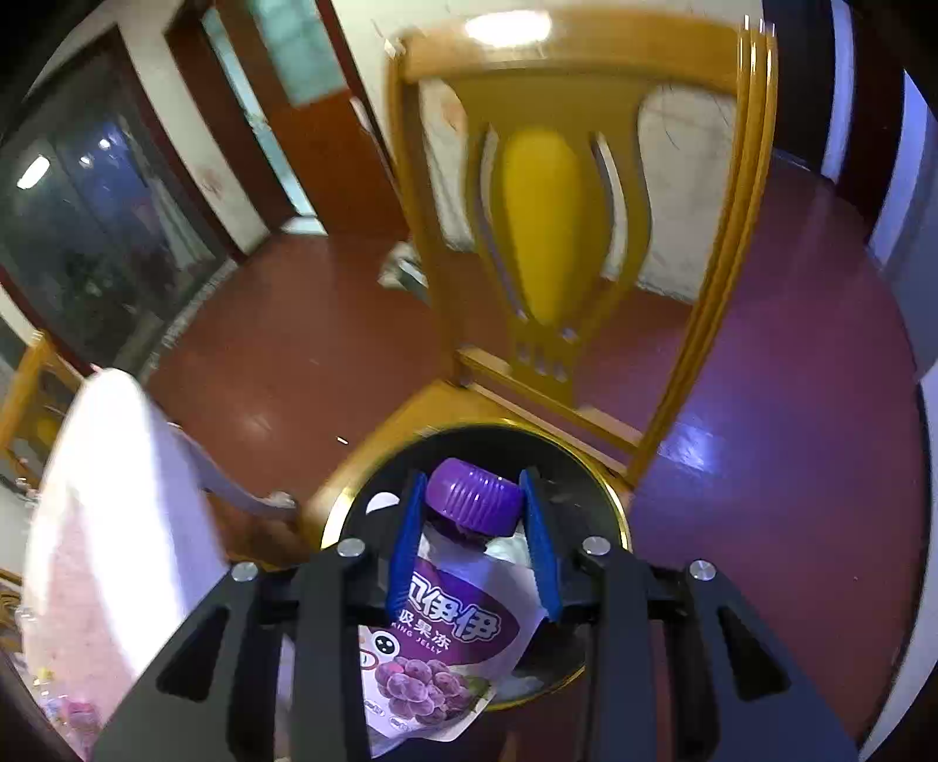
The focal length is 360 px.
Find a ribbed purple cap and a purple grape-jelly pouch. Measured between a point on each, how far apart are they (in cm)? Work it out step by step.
Ribbed purple cap: pixel (480, 501), depth ≈ 10.0 cm
Purple grape-jelly pouch: pixel (470, 617), depth ≈ 9.6 cm
Difference across the image ≈ 3.9 cm
Depth difference = 10.0 - 9.6 = 0.4 cm
Distance = sqrt(difference across the image^2 + depth difference^2) = sqrt(3.9^2 + 0.4^2) = 3.9 cm
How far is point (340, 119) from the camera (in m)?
1.184
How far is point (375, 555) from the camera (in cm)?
7.3
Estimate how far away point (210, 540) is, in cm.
24.2
